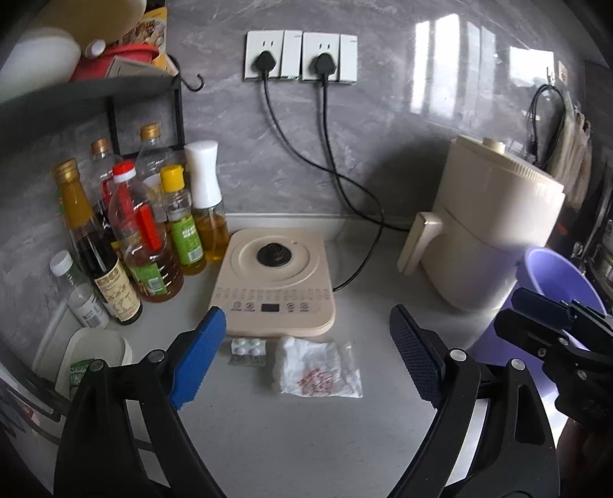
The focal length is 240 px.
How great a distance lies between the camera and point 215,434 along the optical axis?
6.98 inches

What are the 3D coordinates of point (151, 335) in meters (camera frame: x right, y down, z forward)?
(-0.221, 0.129, 0.267)

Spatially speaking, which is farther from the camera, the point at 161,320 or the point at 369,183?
the point at 369,183

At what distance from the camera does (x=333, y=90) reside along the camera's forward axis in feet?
1.047

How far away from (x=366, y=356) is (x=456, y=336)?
151mm

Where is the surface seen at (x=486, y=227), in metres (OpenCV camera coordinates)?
(0.242, -0.024, 0.247)

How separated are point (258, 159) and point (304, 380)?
347mm

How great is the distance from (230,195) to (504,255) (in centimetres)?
46.8

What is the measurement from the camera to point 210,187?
1.116ft

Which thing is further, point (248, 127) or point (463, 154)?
point (248, 127)

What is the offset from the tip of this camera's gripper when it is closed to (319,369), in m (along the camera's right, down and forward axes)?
(0.016, 0.114, 0.124)

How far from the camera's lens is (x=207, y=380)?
23.1 cm

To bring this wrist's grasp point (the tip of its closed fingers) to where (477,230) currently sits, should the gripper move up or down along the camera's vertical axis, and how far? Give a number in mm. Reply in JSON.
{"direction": "up", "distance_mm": 56}

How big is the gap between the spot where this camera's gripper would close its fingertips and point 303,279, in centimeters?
21.5

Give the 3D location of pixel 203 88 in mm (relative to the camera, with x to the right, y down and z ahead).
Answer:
(-169, -260, 297)

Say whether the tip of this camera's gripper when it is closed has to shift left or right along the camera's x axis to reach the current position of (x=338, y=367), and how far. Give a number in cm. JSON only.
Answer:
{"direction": "right", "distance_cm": 4.0}

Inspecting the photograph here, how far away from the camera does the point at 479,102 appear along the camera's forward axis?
31.0cm

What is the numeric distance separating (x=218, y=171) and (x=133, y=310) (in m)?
0.278

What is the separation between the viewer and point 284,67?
0.285 meters

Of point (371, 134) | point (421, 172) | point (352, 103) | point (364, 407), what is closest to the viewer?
point (364, 407)

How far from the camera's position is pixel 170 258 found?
31.3 cm

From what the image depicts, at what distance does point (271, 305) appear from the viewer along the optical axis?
0.302m

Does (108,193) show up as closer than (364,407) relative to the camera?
No

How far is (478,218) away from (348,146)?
0.796 feet

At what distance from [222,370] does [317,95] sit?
41.8 centimetres

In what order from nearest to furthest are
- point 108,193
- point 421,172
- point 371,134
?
point 108,193 → point 371,134 → point 421,172

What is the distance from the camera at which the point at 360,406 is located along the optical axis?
0.217 metres
